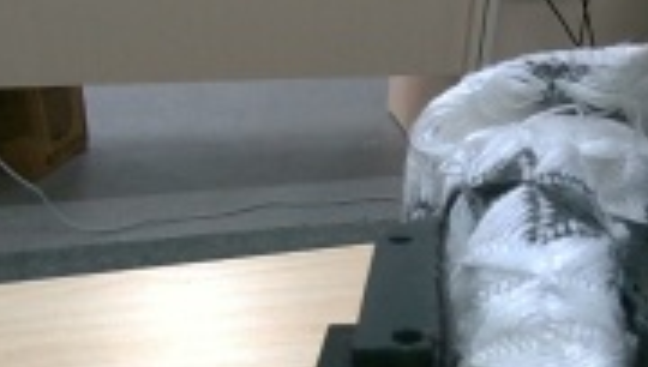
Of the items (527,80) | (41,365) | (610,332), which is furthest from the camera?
(41,365)

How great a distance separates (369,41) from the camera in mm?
1685

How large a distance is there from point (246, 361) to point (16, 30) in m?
1.283

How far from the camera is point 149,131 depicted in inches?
87.45

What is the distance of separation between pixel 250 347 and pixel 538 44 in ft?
4.742

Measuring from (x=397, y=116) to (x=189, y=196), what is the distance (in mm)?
706

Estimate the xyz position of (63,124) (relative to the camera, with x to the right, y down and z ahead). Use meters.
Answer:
(-0.615, -0.139, 2.018)

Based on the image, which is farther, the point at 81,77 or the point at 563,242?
the point at 81,77

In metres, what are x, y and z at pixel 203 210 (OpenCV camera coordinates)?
(-0.266, 0.065, 1.857)

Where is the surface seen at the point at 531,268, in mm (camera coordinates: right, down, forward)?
(23, 9, 84)

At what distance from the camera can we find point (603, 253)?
0.085 meters

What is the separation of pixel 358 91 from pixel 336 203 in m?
0.726

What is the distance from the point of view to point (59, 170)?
2.013 m

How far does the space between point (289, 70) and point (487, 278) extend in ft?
5.314

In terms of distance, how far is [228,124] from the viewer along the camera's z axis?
2287 mm

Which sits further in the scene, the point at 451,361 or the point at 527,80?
the point at 527,80

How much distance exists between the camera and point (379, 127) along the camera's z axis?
2306 mm

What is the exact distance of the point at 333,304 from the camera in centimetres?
49.7

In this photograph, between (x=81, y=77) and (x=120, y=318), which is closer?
(x=120, y=318)

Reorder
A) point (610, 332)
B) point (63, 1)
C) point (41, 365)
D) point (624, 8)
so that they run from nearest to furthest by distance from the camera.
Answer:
point (610, 332)
point (41, 365)
point (63, 1)
point (624, 8)

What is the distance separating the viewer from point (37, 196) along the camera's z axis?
1.896m

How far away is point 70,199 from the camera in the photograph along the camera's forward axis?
1889 millimetres
